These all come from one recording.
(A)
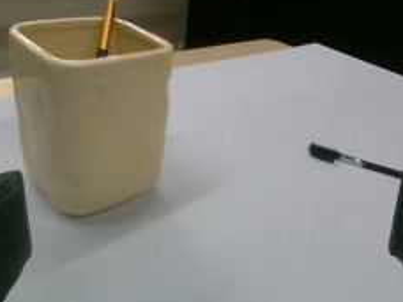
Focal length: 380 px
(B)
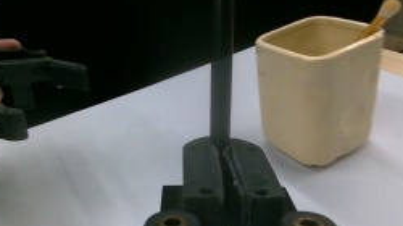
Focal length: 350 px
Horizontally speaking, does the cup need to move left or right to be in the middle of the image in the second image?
left
